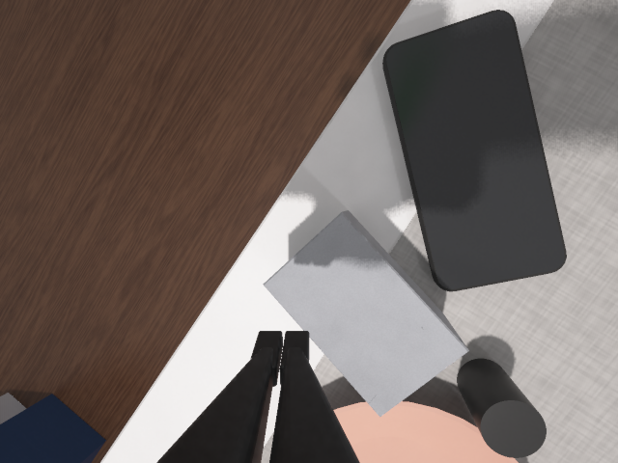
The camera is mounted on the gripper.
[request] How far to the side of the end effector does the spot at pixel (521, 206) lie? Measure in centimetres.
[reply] Lining my fingers up with the spot at pixel (521, 206) takes a sideways move of 13.4 centimetres right.
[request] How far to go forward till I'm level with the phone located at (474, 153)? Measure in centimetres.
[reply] In the pointing direction, the distance still to close between the jaws and the phone located at (474, 153) is 9.8 centimetres.
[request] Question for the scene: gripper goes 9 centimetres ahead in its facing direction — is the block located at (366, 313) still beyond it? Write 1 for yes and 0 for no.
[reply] 0
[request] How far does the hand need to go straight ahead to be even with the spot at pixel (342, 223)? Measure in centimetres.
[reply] The spot at pixel (342, 223) lies ahead of the gripper tips, along the gripper axis, by 5.6 centimetres.
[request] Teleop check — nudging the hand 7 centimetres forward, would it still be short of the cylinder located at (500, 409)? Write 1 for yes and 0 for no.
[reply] 0
